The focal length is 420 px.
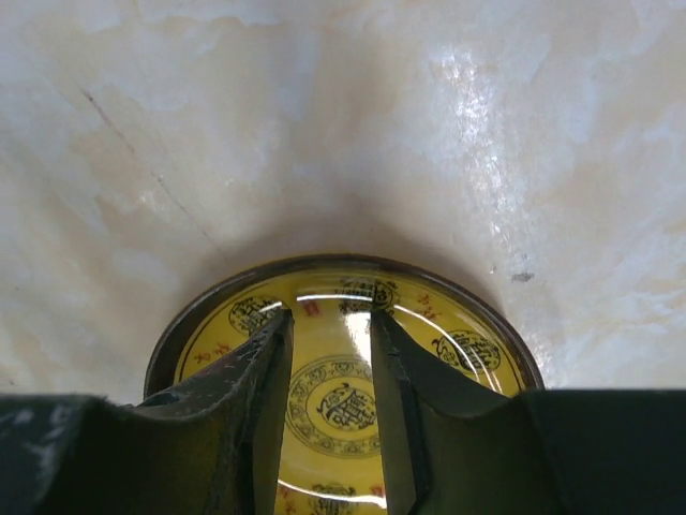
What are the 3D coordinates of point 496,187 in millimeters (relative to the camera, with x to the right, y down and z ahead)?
(49, -23, 132)

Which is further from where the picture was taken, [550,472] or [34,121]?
[34,121]

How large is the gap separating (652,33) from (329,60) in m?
0.087

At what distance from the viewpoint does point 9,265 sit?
0.153 m

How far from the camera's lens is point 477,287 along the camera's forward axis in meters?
0.149

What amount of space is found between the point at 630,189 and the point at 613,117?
2.5 centimetres

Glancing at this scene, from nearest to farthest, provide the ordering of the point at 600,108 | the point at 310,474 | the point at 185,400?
the point at 185,400 → the point at 600,108 → the point at 310,474

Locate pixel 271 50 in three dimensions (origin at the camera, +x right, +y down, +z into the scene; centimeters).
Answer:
(-2.0, -5.9, 11.7)

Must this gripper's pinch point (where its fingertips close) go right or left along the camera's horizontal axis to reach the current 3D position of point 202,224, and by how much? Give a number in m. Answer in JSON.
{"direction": "left", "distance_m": 0.044}

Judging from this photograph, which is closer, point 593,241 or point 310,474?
point 593,241

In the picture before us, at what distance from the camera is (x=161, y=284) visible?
15.4 cm

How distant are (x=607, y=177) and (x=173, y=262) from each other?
147mm

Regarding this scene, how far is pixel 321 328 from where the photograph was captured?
156 millimetres

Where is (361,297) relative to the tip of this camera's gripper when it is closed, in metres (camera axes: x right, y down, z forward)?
(0.010, -0.007, 0.001)

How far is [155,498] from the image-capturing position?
0.152 feet

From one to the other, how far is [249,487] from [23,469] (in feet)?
0.181

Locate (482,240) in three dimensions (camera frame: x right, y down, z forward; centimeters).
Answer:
(4.7, -0.7, 14.1)

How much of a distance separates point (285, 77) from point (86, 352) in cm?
13.7

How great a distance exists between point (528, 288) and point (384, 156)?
2.78 inches

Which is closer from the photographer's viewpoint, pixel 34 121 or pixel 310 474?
pixel 34 121

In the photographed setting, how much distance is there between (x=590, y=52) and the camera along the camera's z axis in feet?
0.372

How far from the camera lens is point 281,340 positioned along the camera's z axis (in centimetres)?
12.3

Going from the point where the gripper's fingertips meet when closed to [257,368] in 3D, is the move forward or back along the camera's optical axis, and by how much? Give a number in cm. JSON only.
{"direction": "back", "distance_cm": 5.4}

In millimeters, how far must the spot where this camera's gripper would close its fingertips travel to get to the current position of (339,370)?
27

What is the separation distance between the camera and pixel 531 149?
0.414ft

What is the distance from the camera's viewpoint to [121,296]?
15.7 cm

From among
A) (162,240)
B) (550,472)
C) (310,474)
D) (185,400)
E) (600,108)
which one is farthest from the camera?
(310,474)
